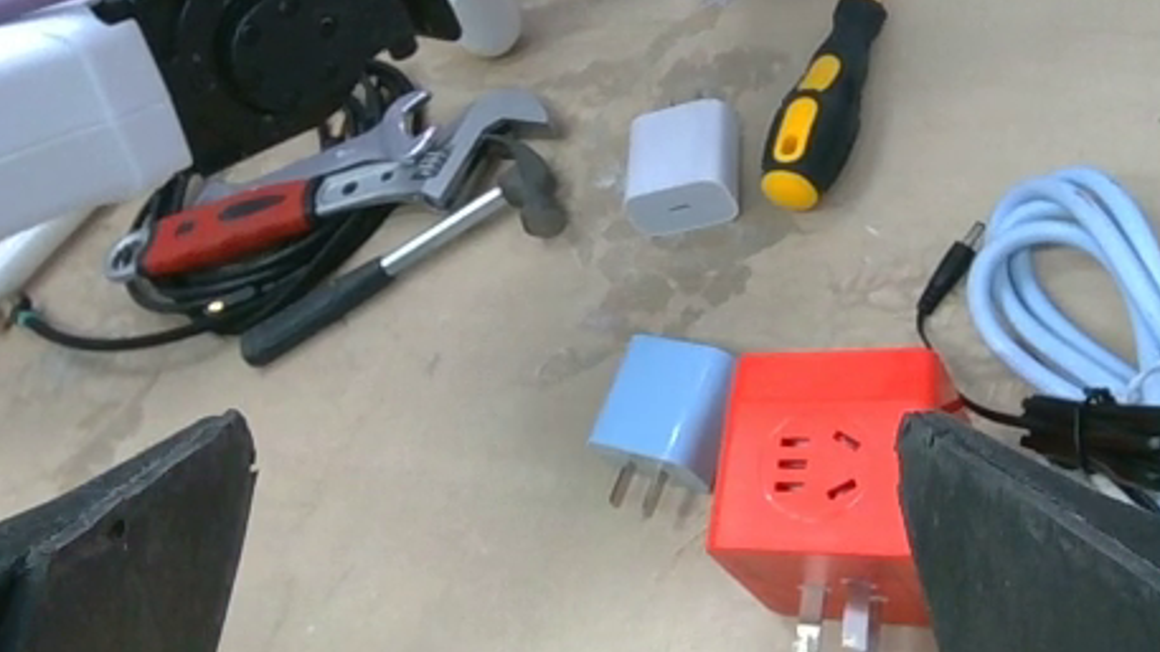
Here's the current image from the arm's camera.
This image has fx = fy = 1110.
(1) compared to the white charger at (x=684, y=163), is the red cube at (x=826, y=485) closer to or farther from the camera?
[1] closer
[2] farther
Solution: 1
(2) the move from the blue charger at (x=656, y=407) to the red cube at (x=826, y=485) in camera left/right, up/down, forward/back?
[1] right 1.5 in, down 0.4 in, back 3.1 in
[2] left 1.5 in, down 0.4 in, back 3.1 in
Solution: 1
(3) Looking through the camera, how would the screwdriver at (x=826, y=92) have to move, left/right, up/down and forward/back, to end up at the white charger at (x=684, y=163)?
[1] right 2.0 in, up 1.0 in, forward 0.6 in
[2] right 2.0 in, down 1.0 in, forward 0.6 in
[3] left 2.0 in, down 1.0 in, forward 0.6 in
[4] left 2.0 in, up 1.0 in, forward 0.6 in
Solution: 3
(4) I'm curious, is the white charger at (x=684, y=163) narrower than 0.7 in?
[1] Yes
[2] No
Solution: 2
